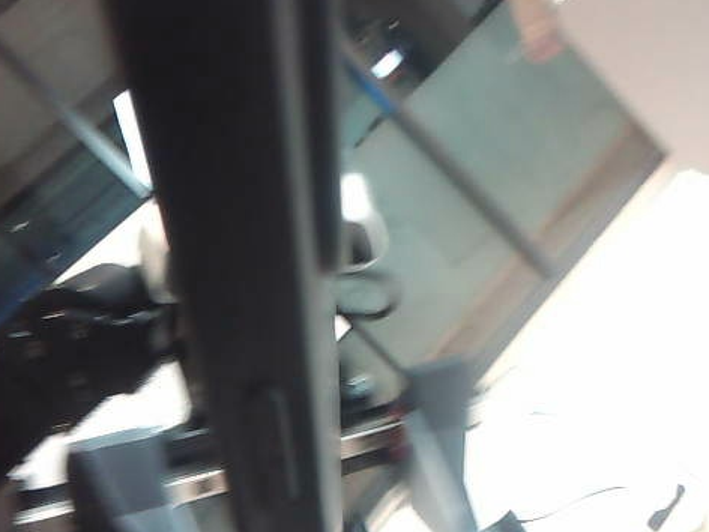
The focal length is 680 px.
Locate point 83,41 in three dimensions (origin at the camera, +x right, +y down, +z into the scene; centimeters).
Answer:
(-123.5, -102.4, 318.9)

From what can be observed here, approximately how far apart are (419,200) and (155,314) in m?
3.229

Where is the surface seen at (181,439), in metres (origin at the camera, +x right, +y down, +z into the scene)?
(-0.062, 0.062, 0.245)

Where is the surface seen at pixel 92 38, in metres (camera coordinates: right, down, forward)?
(-1.198, -1.041, 3.199)

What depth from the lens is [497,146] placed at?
3578 millimetres

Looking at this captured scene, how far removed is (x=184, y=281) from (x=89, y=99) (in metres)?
3.444

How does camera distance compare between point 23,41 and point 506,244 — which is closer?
point 23,41

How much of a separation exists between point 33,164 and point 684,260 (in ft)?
9.980

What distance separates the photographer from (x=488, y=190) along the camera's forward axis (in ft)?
11.685

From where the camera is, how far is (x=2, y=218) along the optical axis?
125.67 inches

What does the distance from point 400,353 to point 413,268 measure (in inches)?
17.43

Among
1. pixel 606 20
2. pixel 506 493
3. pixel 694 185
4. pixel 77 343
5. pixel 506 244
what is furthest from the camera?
pixel 506 244

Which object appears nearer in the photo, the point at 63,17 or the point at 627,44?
the point at 627,44

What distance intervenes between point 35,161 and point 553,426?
302.2 cm

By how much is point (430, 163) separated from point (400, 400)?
3333 millimetres

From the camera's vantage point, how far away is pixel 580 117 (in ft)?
11.974

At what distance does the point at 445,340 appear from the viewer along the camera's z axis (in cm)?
348.8

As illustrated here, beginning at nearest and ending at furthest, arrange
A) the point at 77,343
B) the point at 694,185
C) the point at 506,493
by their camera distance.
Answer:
the point at 77,343, the point at 506,493, the point at 694,185

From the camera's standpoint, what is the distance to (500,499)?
783 mm

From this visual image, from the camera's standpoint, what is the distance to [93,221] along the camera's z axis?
127.50 inches

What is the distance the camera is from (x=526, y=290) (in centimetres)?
355.9

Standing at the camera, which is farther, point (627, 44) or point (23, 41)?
point (23, 41)

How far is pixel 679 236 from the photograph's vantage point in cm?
94.4
